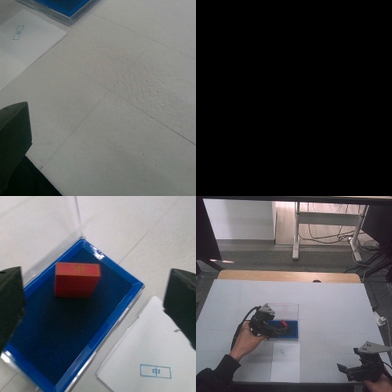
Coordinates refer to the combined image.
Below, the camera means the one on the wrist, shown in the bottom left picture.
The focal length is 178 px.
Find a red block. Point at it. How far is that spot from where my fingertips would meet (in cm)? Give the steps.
Where the fingertips would meet: pixel (90, 286), depth ≈ 10.8 cm
Red block: pixel (76, 280), depth ≈ 13.4 cm
Forward = object depth − fingertip depth = 13.4 − 10.8 = 2.6 cm
Right of the fingertips ≈ -0.9 cm
Down from the fingertips ≈ -0.6 cm
Total distance = √(forward² + right² + down²) = √(2.6² + (-0.9)² + (-0.6)²) = 2.8 cm
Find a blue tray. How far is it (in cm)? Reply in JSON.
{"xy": [115, 318], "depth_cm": 16.1}
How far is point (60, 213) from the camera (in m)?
0.224
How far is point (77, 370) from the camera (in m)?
0.139
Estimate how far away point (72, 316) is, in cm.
15.6
